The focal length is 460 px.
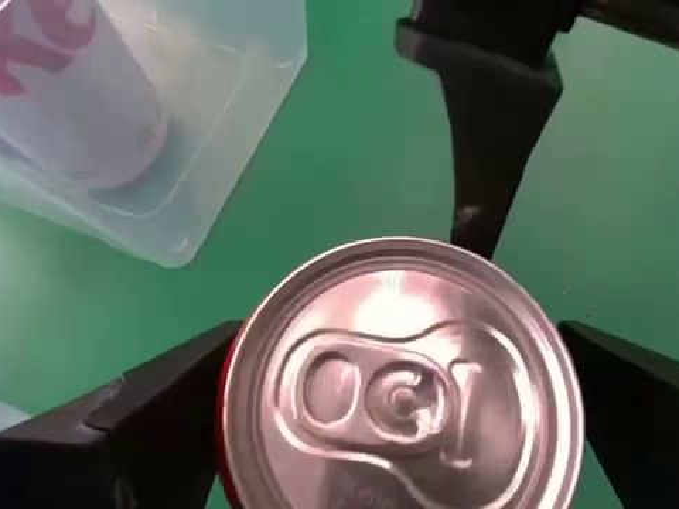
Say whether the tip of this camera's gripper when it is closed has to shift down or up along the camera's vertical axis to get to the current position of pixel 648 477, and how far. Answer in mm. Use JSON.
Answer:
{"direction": "down", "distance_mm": 18}

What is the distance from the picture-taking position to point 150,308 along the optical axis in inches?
8.04

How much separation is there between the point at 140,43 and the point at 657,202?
0.932 ft

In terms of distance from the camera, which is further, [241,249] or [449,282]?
[241,249]

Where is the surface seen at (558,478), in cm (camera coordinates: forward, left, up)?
(7.3, -3.6, -3.7)

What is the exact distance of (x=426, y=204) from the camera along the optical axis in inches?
8.43

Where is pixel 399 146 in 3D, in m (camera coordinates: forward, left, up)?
(0.227, -0.030, 0.054)

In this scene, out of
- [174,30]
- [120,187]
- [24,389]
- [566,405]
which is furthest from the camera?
[174,30]

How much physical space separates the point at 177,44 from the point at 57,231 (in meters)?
0.121

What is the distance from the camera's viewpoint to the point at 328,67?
0.818 ft

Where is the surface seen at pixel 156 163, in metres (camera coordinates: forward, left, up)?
(0.231, 0.090, 0.045)

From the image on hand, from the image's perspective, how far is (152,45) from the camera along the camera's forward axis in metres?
0.262

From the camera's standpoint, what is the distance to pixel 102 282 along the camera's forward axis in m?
0.211

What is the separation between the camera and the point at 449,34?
0.267 feet

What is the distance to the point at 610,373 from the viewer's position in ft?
0.276

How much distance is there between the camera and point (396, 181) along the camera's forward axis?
22.0cm

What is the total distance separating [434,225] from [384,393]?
140 millimetres

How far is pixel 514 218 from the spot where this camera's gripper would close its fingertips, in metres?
0.125

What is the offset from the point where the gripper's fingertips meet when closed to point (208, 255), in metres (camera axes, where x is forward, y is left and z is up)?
(0.103, 0.075, 0.020)

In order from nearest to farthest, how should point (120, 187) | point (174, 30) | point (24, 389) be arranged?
1. point (24, 389)
2. point (120, 187)
3. point (174, 30)

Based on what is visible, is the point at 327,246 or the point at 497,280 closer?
the point at 497,280

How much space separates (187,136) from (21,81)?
0.080 m

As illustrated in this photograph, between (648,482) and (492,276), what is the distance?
44 mm

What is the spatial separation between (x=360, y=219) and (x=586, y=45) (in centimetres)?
16.4

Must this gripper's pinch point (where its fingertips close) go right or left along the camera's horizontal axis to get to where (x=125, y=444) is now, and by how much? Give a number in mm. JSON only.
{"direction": "left", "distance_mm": 44}

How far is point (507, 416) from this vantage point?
78 millimetres

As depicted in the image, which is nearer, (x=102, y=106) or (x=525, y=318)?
(x=525, y=318)
